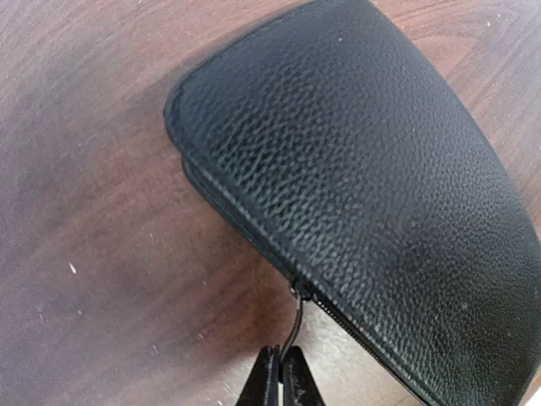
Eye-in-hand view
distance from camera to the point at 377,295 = 10 cm
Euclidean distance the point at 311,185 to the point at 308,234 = 2 cm
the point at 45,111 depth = 10 cm
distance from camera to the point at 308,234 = 10 cm
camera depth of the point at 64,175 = 11 cm
